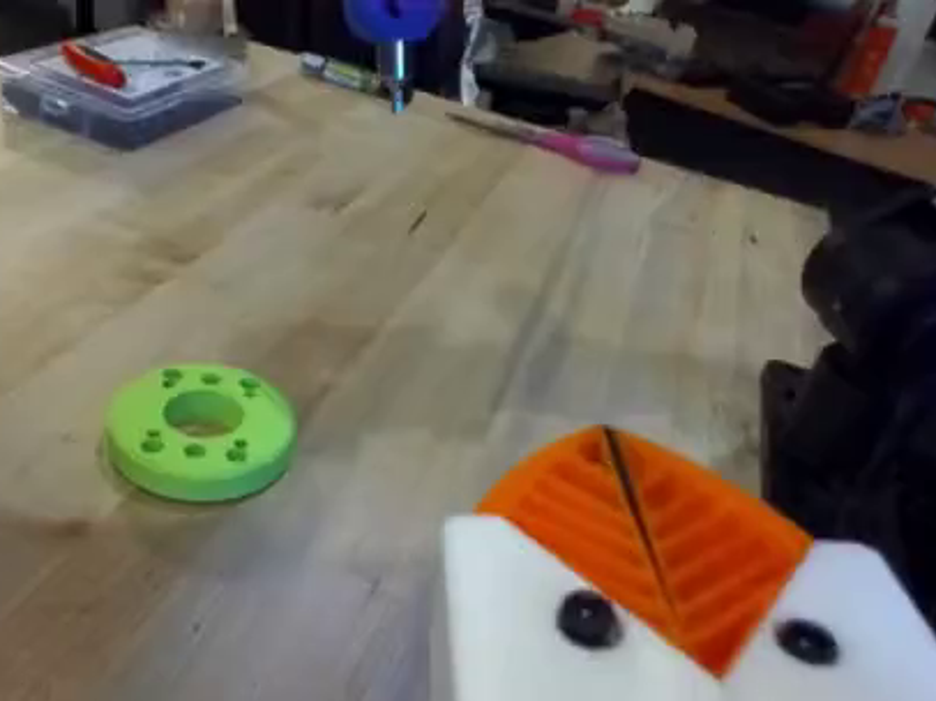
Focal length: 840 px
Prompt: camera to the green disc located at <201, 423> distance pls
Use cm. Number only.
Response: 42.4

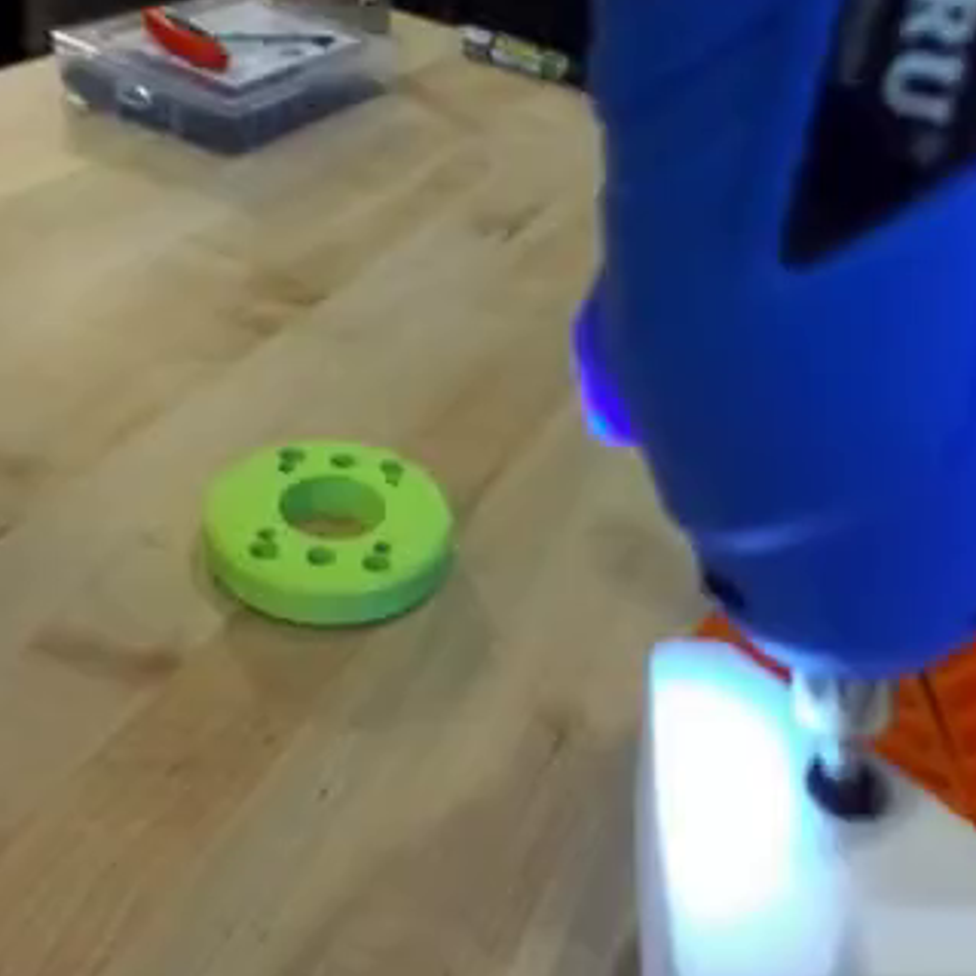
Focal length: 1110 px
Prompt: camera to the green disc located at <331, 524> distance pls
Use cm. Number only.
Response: 42.3

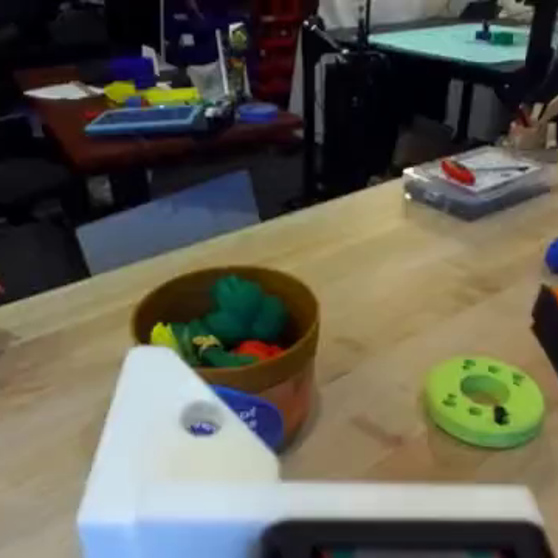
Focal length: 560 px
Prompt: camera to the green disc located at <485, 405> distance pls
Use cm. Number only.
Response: 45.1

